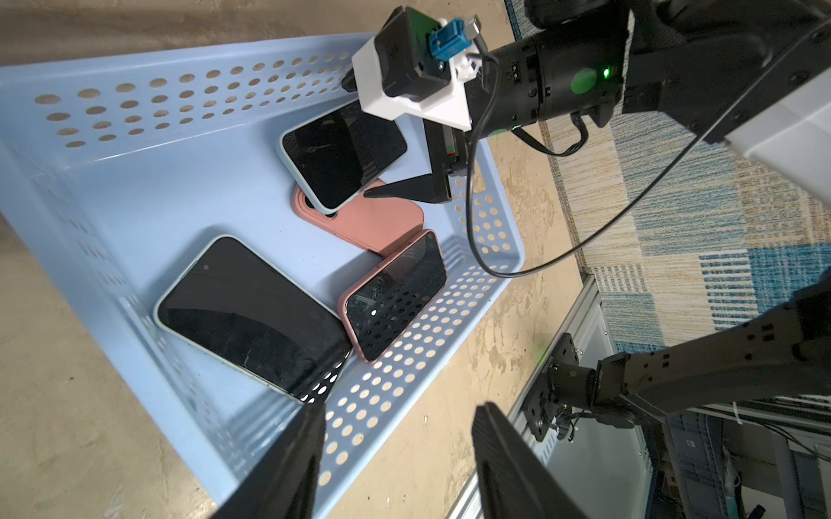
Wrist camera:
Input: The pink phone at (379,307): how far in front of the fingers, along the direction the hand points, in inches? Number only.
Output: 6.6
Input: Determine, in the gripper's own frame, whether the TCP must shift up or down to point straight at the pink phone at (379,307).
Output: down
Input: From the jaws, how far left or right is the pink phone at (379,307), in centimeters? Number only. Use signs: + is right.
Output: -2.3
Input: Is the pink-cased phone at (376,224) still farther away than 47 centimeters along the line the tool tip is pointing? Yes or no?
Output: No
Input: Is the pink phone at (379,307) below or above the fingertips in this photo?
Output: Above
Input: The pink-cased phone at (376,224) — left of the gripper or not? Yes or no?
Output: Yes
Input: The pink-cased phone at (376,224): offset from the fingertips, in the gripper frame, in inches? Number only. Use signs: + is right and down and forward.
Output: [-1.1, 0.9, 8.6]
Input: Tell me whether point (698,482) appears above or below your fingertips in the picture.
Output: Below
